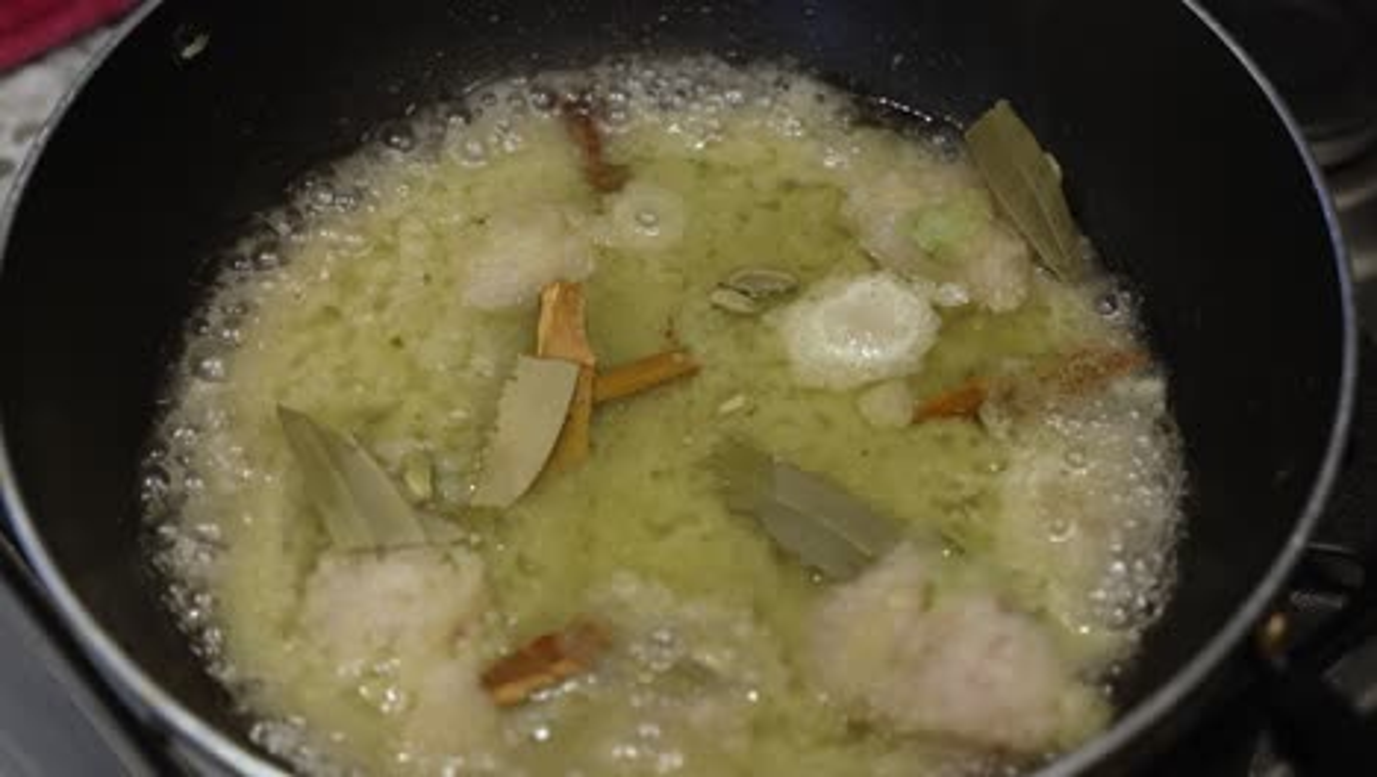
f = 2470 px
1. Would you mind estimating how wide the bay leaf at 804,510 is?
0.7 inches
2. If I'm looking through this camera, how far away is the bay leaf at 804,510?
19.7 inches
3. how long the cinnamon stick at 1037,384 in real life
2.0 inches
